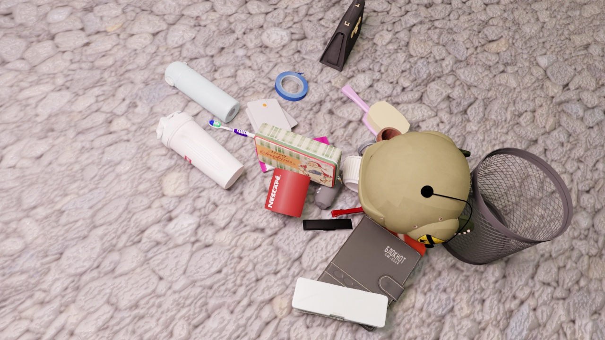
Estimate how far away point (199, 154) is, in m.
0.977
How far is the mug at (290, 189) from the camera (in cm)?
101.2
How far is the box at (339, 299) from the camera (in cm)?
91.8
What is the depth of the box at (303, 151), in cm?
101.5
